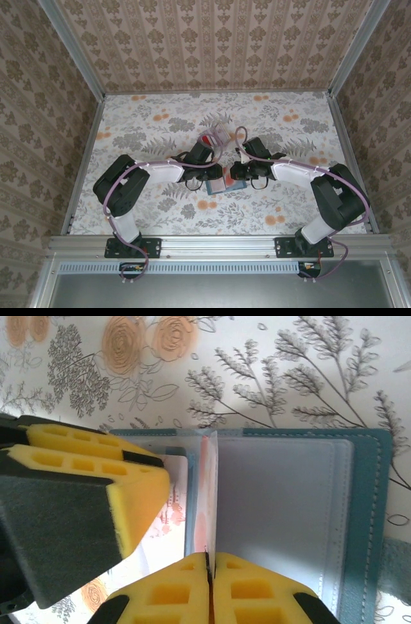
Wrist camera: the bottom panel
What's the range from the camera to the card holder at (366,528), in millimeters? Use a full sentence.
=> Seen from the camera, the card holder at (366,528) lies at a depth of 99 mm.
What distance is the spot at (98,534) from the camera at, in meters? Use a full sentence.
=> Looking through the camera, the spot at (98,534) is about 0.092 m away.
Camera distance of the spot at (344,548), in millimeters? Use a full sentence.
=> The spot at (344,548) lies at roughly 104 mm from the camera.
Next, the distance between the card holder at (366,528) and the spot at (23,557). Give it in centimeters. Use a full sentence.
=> The segment joining the card holder at (366,528) and the spot at (23,557) has a length of 12.6 cm.
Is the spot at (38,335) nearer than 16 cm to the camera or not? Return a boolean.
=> false
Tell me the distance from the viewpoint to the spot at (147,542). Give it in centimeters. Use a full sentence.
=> The spot at (147,542) sits 16.4 cm from the camera.
